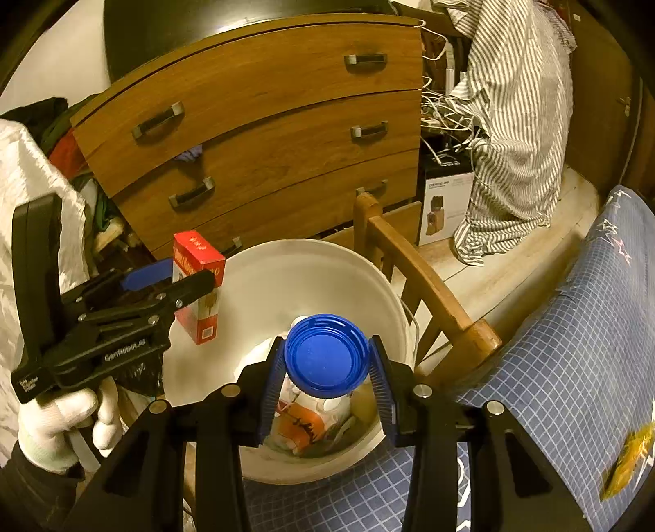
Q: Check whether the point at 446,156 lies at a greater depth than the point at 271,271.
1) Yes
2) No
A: 1
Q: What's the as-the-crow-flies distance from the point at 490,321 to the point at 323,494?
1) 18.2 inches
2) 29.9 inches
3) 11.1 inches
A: 2
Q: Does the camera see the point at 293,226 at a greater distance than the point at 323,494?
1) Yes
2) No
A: 1
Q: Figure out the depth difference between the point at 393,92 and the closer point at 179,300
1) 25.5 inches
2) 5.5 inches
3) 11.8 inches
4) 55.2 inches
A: 3
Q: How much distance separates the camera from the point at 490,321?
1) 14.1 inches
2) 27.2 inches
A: 2
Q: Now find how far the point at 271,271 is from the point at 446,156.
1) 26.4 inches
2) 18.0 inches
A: 1
